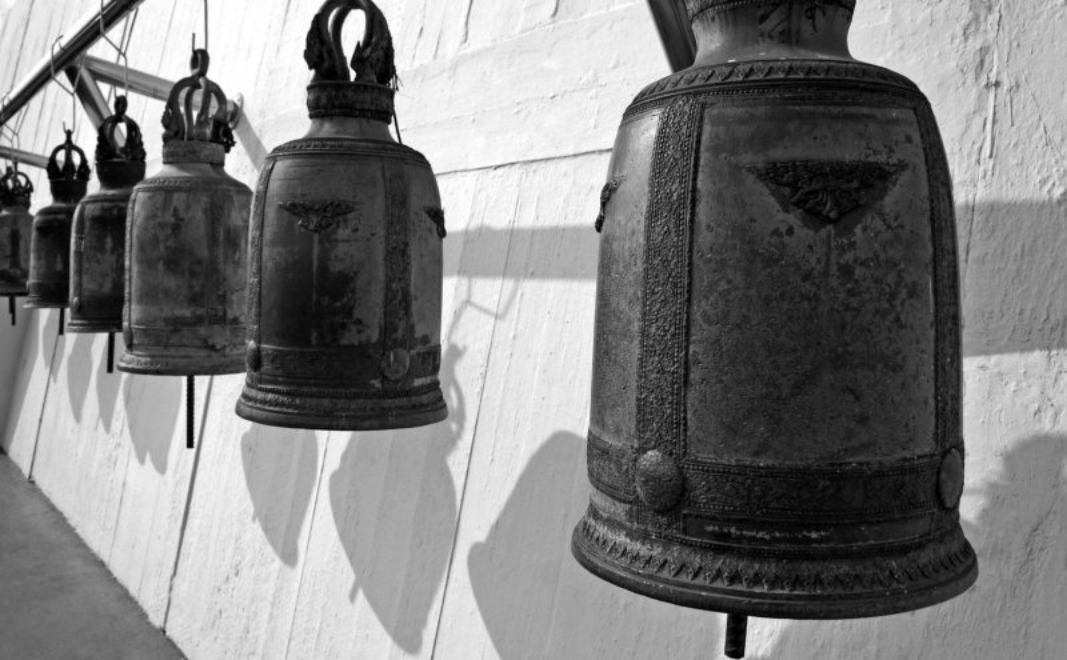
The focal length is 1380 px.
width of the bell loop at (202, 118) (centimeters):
12.5
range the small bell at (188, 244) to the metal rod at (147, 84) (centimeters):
147.1
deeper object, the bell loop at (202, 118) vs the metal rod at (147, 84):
metal rod
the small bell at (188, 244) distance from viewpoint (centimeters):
264.6
